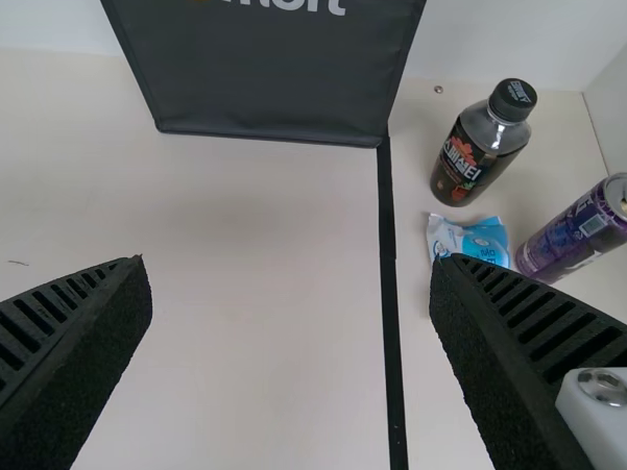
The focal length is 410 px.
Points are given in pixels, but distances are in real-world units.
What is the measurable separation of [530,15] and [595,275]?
1.108 feet

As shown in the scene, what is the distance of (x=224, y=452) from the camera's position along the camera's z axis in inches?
14.91

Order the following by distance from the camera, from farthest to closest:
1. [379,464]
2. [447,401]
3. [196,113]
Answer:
1. [196,113]
2. [447,401]
3. [379,464]

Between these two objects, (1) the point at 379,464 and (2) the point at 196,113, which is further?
(2) the point at 196,113

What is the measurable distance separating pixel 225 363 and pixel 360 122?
0.322 m

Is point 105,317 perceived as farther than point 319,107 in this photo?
No

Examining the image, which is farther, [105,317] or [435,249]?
[435,249]

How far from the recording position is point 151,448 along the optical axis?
0.377 metres

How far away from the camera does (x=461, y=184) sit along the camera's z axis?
18.28 inches

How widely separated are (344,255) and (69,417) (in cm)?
40.8

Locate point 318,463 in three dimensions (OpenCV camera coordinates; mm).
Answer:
(5, 214, 379)

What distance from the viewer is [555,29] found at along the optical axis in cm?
53.2

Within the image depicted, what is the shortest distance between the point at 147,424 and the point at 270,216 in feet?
0.826

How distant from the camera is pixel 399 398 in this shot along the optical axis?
1.342ft

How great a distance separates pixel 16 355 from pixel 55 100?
591 millimetres

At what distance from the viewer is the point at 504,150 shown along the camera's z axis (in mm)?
407

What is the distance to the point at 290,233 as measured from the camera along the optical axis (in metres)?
0.482

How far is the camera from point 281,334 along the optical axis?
43.0 cm

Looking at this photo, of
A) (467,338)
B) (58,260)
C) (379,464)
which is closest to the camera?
(467,338)

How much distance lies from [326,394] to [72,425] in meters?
0.357

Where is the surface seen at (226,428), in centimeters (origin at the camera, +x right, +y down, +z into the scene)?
(-8.3, 18.5, 38.8)

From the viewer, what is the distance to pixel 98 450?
0.373 metres

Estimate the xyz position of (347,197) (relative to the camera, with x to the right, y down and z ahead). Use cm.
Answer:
(4.3, -4.6, 50.9)
